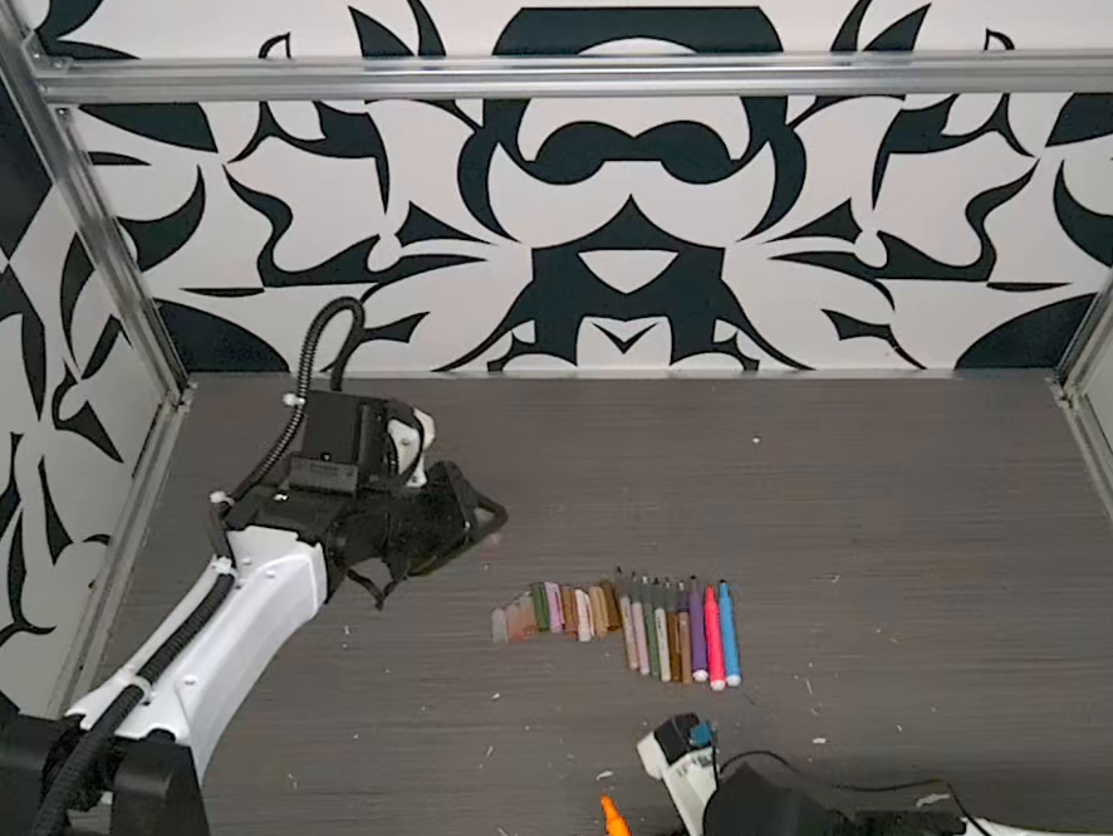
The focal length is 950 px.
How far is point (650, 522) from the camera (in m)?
1.09
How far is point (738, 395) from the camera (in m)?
1.27
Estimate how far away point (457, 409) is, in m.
1.25
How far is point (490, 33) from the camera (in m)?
0.94
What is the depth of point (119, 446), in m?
1.15
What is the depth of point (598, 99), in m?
0.99
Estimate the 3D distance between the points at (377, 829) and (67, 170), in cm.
75.4
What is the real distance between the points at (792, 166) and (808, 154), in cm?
2.4
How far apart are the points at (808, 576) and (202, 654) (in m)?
0.70
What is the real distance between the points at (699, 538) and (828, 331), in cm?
34.8
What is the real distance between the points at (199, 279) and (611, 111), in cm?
53.4
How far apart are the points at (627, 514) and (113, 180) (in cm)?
67.8
